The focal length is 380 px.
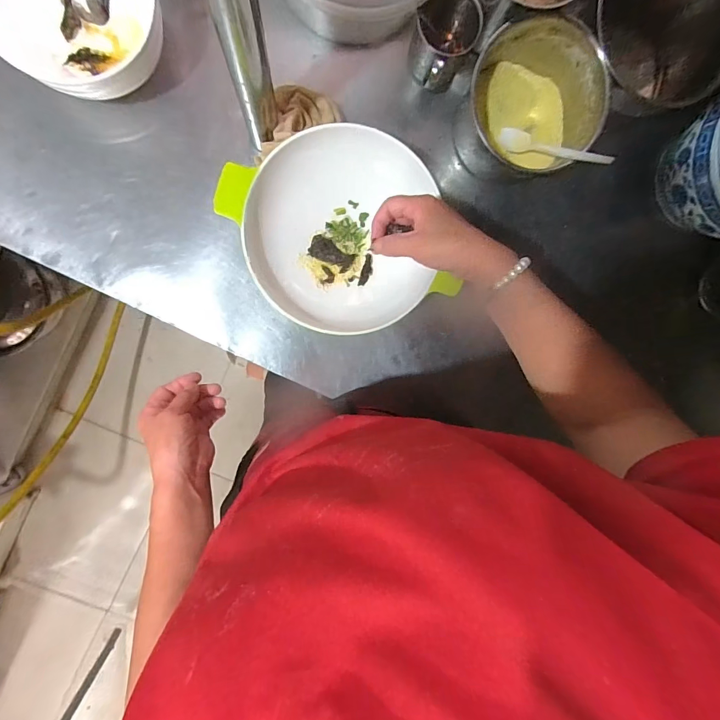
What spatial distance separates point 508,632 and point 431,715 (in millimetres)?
41

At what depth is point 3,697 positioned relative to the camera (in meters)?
1.238

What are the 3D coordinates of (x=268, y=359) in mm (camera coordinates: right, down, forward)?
(-121, -1, 499)

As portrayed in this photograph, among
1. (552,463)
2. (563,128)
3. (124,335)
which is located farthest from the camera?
(124,335)

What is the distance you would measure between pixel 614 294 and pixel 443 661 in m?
0.705

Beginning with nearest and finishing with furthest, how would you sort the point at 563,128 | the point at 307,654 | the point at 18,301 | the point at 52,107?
the point at 307,654 → the point at 52,107 → the point at 563,128 → the point at 18,301

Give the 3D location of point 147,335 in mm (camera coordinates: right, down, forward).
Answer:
(-683, -79, 1214)

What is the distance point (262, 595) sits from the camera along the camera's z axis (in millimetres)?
204

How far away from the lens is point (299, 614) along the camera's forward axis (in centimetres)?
18.9

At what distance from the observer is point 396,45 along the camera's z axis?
0.471m

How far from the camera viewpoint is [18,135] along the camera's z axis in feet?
1.412

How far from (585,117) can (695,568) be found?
480 mm

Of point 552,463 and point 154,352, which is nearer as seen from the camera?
point 552,463

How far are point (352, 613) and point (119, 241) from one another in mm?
481

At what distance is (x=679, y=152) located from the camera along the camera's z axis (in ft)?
1.535

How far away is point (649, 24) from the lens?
0.474 meters

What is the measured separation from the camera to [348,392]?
508 mm

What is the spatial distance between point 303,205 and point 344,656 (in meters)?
0.430

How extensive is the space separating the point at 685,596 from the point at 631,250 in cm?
64.0

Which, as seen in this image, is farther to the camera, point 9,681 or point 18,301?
point 9,681

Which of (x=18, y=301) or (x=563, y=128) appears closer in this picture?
(x=563, y=128)

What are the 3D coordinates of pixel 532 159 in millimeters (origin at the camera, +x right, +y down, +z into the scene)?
(220, -256, 489)

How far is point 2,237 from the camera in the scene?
1.450 ft
